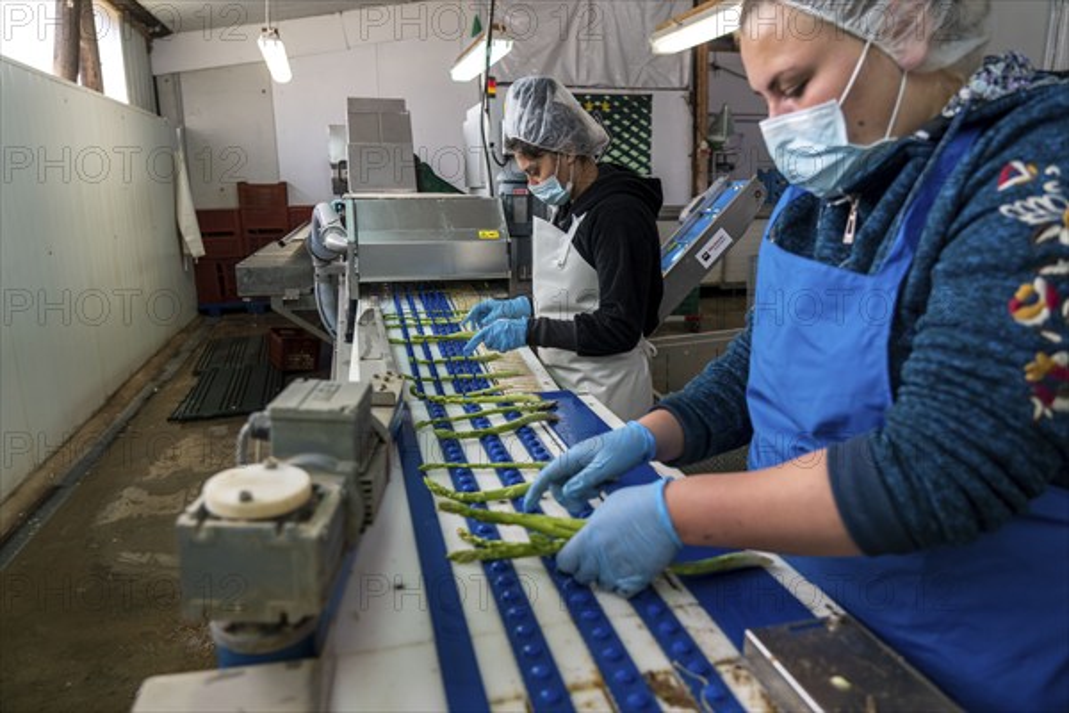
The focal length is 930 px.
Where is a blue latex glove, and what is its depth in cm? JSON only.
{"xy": [592, 467], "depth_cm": 114.0}
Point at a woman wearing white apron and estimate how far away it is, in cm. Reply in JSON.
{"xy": [579, 255], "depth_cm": 196.0}
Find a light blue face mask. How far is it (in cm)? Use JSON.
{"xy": [824, 141], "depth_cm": 98.0}
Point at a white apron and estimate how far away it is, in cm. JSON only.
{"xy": [583, 298], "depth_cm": 201.0}
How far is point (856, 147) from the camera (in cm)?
96.5
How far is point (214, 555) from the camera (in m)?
0.791
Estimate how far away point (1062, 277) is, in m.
0.769
